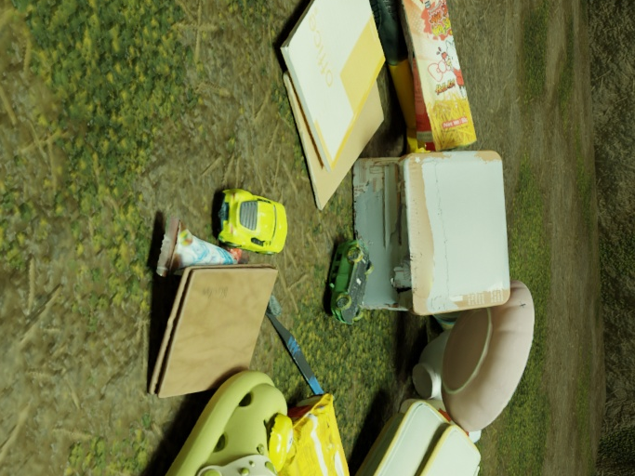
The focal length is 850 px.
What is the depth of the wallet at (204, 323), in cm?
65.2
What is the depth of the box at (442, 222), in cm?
97.0
